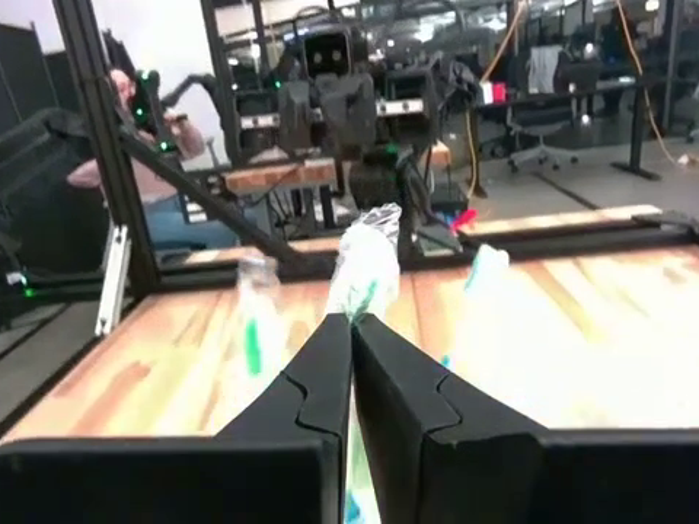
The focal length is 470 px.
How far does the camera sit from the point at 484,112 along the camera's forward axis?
13.623ft

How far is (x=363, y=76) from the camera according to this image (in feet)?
1.364

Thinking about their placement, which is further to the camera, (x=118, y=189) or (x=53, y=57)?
(x=53, y=57)

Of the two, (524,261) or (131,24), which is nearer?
(524,261)

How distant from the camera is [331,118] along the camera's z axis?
397 mm

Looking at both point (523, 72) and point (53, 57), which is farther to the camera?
point (523, 72)

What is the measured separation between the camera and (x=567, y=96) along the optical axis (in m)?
4.109

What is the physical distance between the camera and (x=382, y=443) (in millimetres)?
87

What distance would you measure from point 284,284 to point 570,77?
424.5 centimetres

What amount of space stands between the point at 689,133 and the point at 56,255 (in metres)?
5.175

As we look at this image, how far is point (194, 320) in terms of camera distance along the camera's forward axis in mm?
573

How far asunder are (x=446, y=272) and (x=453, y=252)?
1.15 inches

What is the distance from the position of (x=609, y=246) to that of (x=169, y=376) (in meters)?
0.545

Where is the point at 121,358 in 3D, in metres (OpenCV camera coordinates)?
(-0.250, 0.106, 0.503)

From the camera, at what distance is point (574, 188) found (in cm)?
385.9

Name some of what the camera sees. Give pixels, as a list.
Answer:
- wrapped brush (363, 265)

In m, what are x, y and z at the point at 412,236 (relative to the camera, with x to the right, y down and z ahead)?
(0.082, -0.034, 0.639)

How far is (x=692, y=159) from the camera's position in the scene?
13.379 feet
